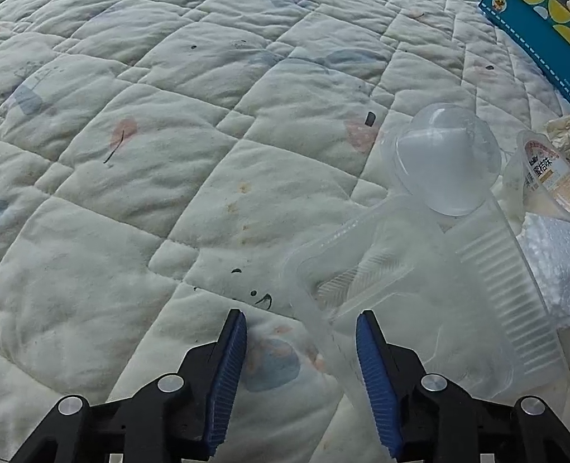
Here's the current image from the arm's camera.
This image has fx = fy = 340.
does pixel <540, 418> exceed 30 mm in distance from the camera yes
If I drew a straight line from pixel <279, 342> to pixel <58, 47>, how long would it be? approx 238 mm
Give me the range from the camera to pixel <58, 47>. Maybe 176 mm.
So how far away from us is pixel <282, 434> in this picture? That's 111 mm.
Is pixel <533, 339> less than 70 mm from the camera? no
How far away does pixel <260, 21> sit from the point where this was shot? The depth is 219 mm.
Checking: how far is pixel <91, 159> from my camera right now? The camera is 145 mm from pixel <91, 159>.
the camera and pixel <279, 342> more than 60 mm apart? yes
